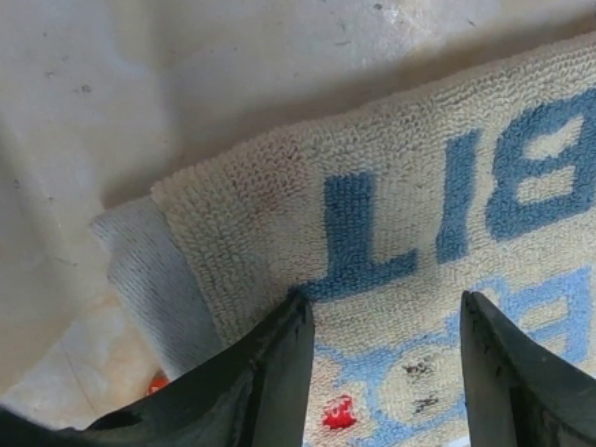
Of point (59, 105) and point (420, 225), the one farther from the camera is point (420, 225).
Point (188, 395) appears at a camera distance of 3 inches.
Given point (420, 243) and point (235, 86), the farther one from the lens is point (420, 243).
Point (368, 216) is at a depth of 6 inches.
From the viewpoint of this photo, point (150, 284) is 5 inches away.
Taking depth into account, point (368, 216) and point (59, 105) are 3 inches apart.
